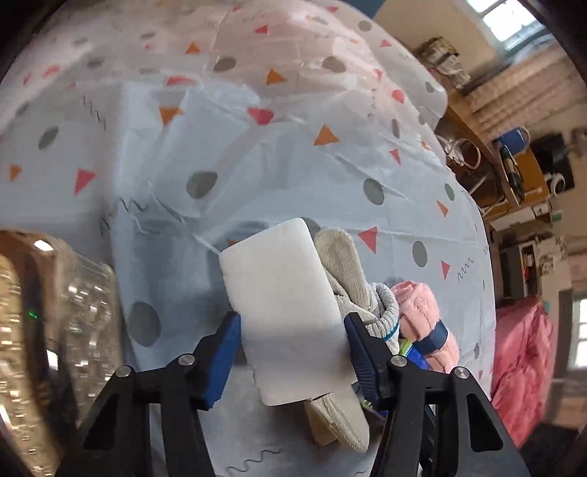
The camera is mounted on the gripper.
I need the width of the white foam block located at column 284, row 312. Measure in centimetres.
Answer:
About 5.5cm, judging by the image.
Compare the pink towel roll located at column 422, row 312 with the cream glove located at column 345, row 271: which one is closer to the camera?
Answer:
That's the cream glove.
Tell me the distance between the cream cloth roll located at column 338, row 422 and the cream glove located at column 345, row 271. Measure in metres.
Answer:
It comes to 0.115m.
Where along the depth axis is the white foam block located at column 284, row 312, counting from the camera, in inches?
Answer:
Around 4.8in.
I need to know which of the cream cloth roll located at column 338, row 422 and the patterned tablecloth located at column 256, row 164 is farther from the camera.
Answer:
Probably the patterned tablecloth.
